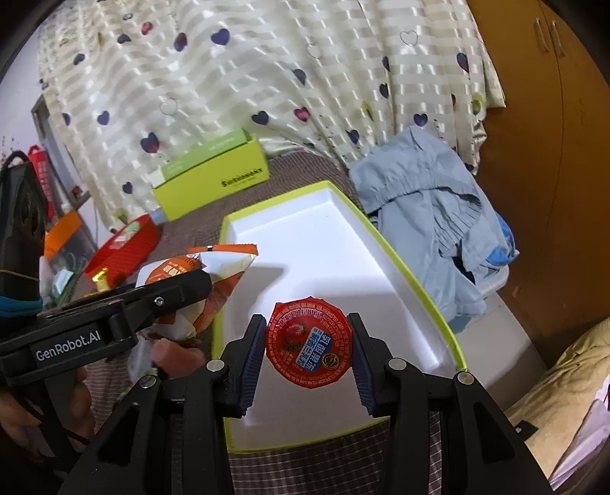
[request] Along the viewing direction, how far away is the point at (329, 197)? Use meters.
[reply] 0.319 m
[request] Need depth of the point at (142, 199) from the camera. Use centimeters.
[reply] 63.2 cm
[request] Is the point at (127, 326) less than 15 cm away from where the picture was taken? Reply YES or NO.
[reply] YES
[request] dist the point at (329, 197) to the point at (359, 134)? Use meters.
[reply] 0.389 m
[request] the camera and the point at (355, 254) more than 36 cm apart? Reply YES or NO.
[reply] NO
